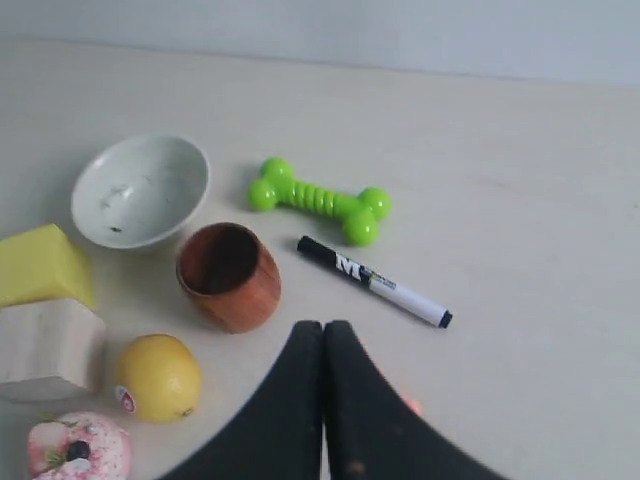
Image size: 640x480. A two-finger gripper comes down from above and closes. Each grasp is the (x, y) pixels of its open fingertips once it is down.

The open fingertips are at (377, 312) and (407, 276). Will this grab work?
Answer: Yes

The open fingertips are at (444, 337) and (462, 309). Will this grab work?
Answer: No

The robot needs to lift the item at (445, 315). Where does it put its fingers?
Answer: [[359, 299], [380, 266]]

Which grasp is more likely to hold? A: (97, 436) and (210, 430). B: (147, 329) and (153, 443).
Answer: B

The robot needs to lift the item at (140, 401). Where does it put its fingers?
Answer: [[105, 394], [217, 363]]

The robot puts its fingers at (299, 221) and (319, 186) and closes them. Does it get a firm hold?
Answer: Yes

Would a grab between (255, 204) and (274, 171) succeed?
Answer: No

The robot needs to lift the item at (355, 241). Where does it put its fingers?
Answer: [[308, 231], [328, 183]]

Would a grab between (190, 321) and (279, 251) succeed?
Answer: Yes

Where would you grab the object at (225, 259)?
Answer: [[181, 310], [278, 246]]

